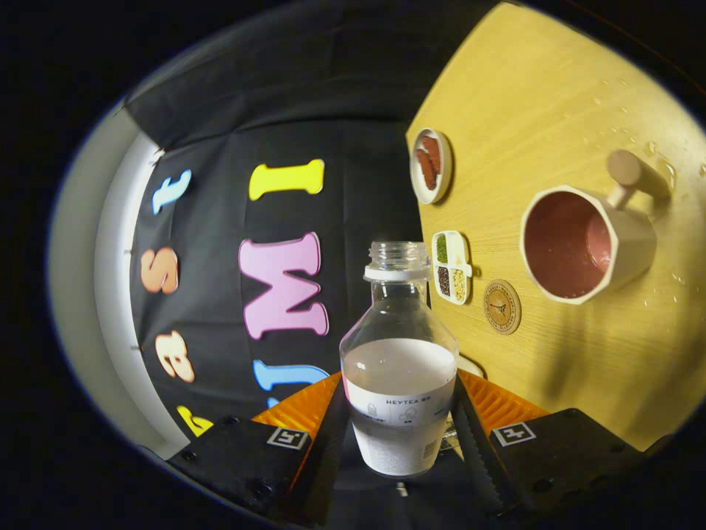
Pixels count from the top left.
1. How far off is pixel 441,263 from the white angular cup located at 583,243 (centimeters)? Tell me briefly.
Straight line: 38.8 cm.
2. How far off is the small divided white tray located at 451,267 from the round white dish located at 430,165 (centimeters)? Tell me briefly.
Straight line: 30.3 cm.
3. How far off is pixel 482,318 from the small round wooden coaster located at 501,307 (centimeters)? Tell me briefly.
Straight line: 7.6 cm.
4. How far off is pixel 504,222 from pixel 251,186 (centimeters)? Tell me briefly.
Straight line: 84.0 cm.
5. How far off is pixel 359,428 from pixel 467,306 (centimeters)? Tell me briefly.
Straight line: 40.2 cm.
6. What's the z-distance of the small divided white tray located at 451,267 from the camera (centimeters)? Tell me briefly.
Close to 47.3 cm.
